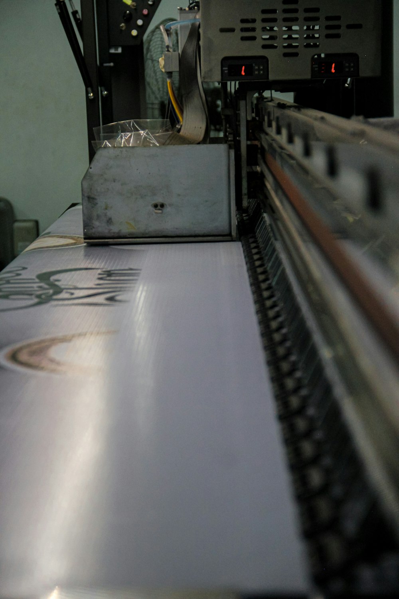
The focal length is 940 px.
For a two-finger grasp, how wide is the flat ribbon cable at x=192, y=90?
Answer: It's about 3.8 cm across.
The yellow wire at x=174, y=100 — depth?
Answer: I'd say 175.2 cm.
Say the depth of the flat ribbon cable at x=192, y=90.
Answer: Estimated at 167.3 cm.
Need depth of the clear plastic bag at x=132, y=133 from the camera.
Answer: The camera is 158.5 cm from the clear plastic bag at x=132, y=133.
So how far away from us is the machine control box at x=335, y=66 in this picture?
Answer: Roughly 143.7 cm from the viewpoint.
